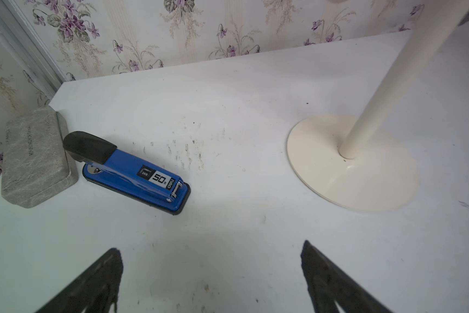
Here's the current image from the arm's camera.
How long is the blue stapler at [135, 177] please?
A. 14.9 cm B. 10.6 cm
A. 14.9 cm

Work out how far the grey case at [33, 155] is from the camera's viewpoint.
A. 42.6 cm B. 23.8 cm
B. 23.8 cm

please estimate depth for the blue stapler at [135, 177]
A. 27.4 cm B. 18.9 cm C. 13.1 cm
B. 18.9 cm

